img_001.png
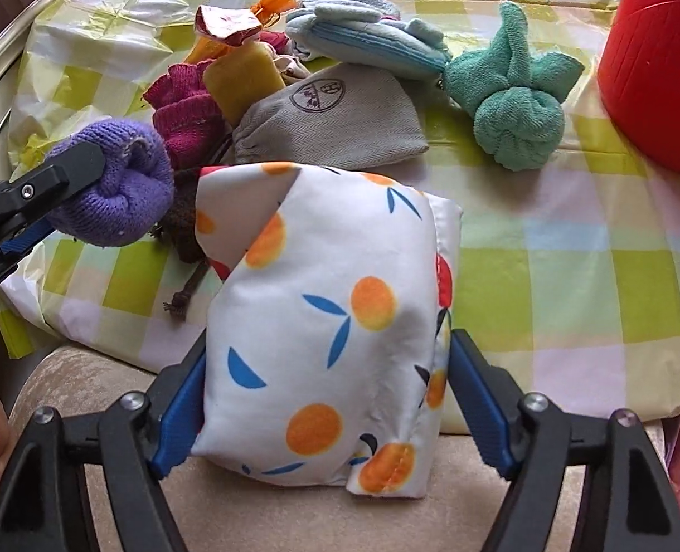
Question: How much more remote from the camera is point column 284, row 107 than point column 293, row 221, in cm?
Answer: roughly 9.0 cm

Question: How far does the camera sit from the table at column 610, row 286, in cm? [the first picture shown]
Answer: roughly 14.6 cm

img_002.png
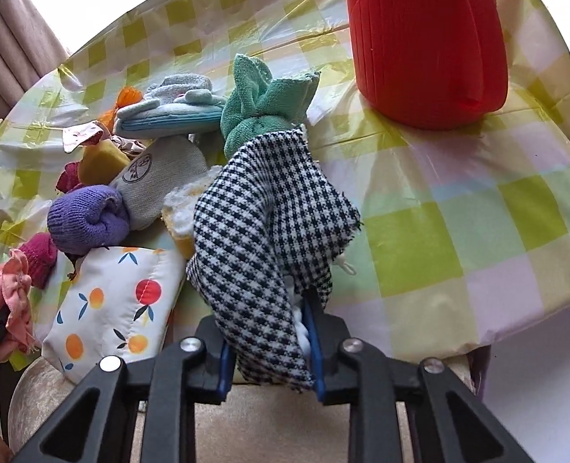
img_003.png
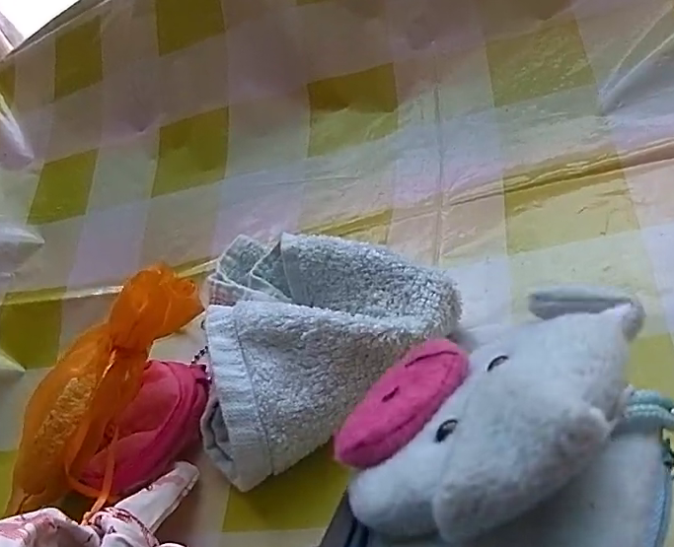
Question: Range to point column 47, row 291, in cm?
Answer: roughly 37.8 cm

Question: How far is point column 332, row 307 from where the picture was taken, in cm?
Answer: roughly 22.0 cm

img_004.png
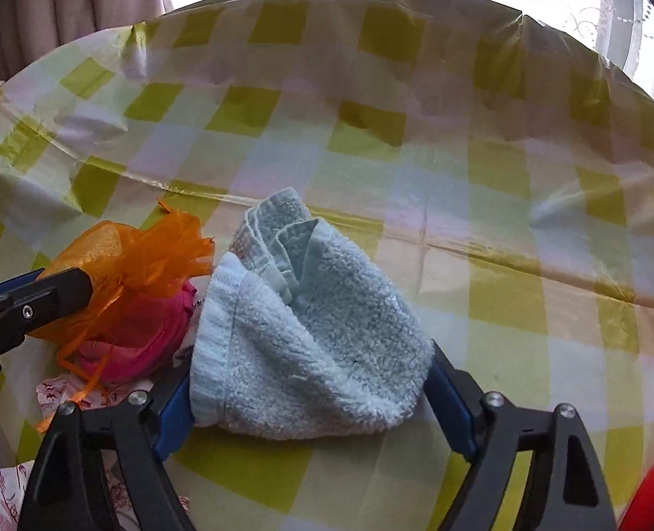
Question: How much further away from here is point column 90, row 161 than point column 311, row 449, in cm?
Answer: roughly 9.1 cm

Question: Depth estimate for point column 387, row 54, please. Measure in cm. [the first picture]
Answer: roughly 16.8 cm

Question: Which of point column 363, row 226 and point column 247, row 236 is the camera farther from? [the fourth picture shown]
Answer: point column 363, row 226

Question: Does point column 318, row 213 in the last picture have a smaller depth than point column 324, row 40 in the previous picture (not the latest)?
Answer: yep

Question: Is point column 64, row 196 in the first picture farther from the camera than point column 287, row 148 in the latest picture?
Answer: nope

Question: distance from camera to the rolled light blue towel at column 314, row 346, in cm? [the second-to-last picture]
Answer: roughly 19.9 cm

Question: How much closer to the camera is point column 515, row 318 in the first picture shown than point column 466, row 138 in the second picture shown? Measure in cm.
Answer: 2.7 cm

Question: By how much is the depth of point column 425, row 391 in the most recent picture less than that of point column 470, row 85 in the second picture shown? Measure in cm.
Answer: 4.6 cm

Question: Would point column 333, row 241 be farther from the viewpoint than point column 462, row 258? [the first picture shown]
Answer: nope

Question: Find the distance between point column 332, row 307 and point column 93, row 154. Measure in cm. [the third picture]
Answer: roughly 29.3 cm

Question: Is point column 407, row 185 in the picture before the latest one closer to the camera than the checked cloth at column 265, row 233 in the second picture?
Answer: nope

